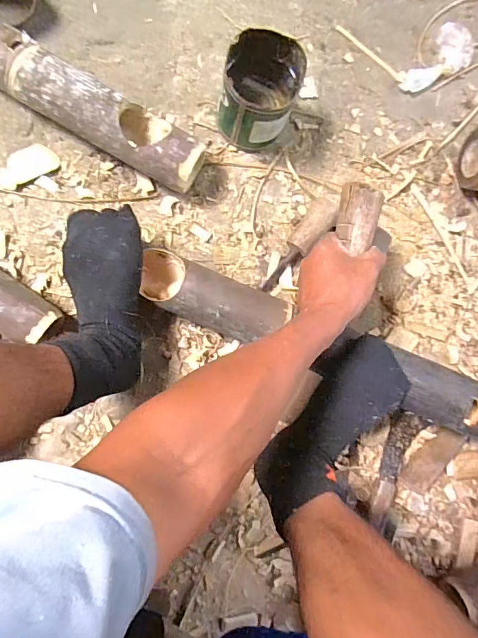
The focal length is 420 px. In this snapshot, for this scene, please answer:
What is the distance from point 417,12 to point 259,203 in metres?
0.394

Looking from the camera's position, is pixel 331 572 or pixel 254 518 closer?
pixel 331 572

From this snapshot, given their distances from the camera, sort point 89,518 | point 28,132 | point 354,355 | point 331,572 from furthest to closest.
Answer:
point 28,132 → point 354,355 → point 331,572 → point 89,518

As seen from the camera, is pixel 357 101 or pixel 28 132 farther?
pixel 357 101

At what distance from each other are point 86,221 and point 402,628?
1.552 feet

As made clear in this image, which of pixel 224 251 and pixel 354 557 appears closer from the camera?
pixel 354 557

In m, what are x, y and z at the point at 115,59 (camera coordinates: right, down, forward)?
(-0.172, -0.363, 0.591)

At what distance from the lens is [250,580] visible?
22.87 inches

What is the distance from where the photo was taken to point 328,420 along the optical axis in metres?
0.488

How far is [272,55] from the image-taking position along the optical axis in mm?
516

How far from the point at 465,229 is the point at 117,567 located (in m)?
0.660

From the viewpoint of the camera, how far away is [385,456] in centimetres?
59.9

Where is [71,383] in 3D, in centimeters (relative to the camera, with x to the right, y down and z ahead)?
(-16.1, 6.1, 40.4)

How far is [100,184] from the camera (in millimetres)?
583

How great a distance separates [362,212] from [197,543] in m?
0.477

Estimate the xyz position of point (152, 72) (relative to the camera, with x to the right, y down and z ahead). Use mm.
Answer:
(-122, -348, 597)

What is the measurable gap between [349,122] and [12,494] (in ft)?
2.094

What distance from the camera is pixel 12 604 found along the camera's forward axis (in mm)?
140

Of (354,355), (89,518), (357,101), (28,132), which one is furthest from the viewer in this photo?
(357,101)

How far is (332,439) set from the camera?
1.571 feet

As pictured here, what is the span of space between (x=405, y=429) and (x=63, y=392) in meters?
0.468

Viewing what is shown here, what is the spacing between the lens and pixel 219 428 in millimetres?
284

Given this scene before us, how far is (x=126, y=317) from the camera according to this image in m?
0.484
